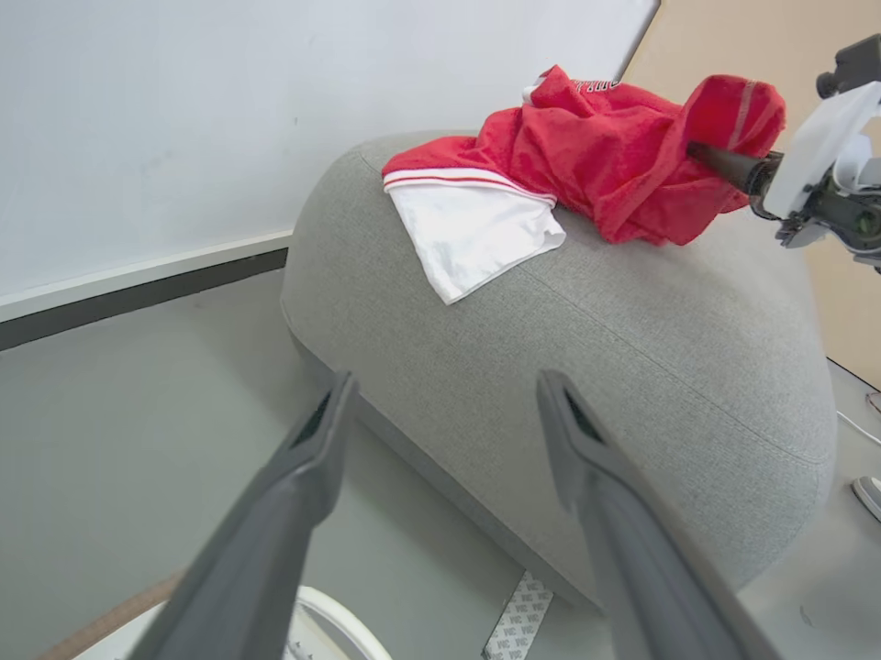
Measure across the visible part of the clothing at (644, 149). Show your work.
Physical size ≈ 30.8 cm
Edges: (399, 211), (784, 114)
Size in pixels = √((784 − 399)² + (211 − 114)²) = 397 px
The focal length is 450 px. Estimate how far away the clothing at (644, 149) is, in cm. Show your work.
Depth = focal length × physical size / size in pixels = 450 × 30.8 / 397 = 34.9 cm
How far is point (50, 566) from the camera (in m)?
0.37
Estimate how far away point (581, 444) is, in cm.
8.2
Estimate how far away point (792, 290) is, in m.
0.47
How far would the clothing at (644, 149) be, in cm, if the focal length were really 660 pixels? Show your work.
Depth = focal length × physical size / size in pixels = 660 × 30.8 / 397 = 51.2 cm
